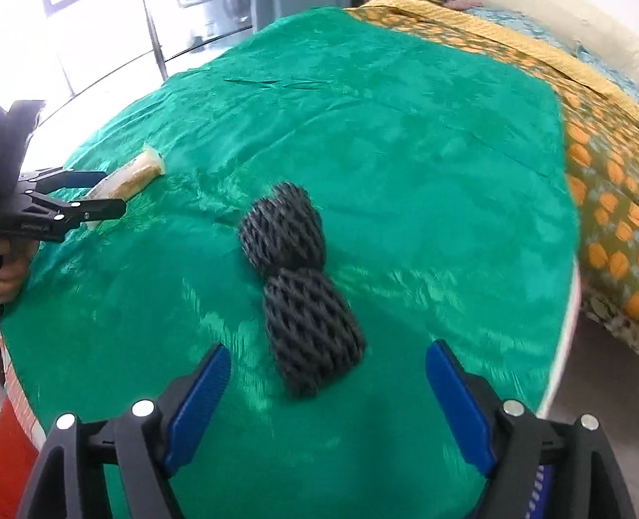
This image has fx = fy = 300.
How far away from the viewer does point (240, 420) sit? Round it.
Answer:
6 inches
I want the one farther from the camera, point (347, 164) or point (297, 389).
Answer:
point (347, 164)
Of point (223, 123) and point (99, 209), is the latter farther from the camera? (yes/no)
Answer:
no
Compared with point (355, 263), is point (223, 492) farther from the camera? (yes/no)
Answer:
no
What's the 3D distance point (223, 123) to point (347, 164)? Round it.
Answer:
7 inches
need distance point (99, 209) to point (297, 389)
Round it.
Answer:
8 inches
